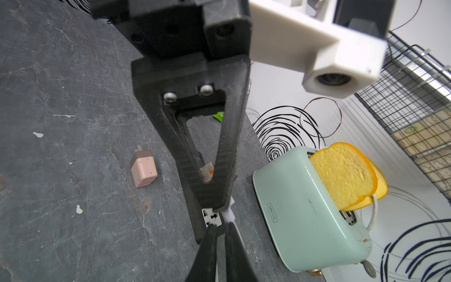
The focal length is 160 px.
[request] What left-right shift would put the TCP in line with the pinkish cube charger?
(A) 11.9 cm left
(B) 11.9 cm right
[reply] A
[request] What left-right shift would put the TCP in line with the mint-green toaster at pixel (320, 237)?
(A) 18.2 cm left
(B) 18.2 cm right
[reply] B
